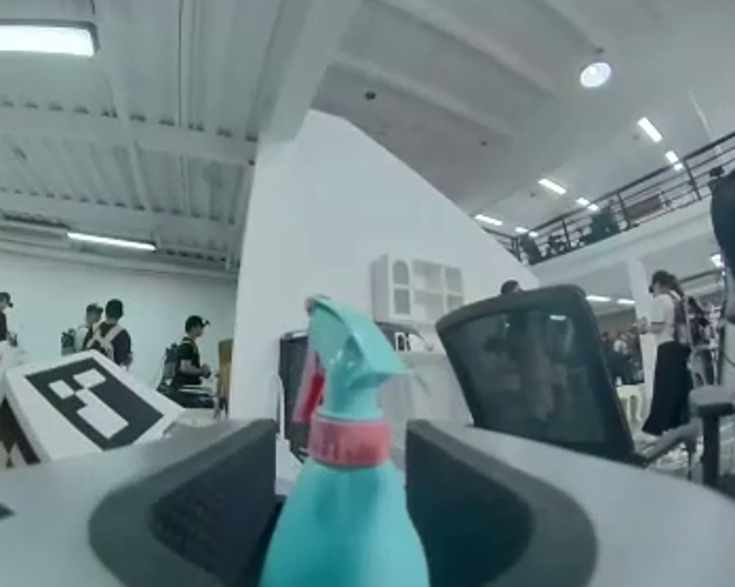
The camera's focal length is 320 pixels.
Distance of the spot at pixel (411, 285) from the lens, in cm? 301.7 centimetres.
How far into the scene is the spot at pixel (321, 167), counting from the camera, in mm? 2966 millimetres.
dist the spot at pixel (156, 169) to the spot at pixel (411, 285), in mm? 2714 millimetres.
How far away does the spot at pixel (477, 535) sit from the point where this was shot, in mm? 72 millimetres.
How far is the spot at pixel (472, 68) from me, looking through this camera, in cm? 388.0 centimetres.
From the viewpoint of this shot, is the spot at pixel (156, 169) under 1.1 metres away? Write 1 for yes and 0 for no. 0
